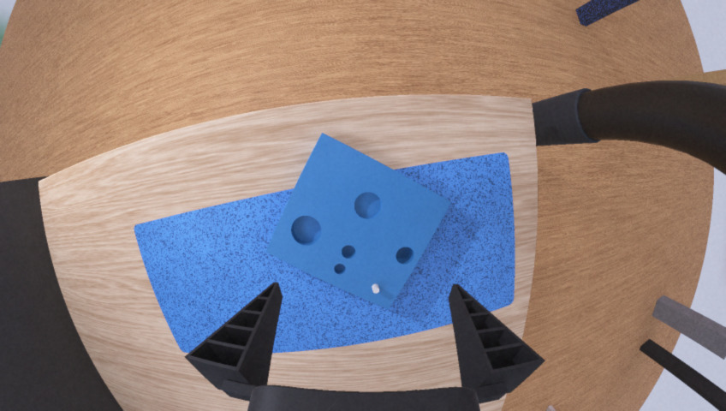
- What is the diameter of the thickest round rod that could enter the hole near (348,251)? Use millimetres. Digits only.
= 16
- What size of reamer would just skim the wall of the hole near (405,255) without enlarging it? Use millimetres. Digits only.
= 22
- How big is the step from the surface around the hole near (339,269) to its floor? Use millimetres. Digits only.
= 10
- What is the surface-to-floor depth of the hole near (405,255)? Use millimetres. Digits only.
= 21
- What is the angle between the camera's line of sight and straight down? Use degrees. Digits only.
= 9
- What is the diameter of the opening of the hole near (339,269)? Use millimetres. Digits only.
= 13
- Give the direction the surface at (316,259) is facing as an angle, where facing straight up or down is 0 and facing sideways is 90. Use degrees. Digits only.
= 0
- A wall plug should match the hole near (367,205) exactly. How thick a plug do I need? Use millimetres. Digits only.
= 30
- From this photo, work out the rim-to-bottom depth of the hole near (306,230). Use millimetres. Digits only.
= 13
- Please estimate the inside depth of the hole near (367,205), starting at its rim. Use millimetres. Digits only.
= 8
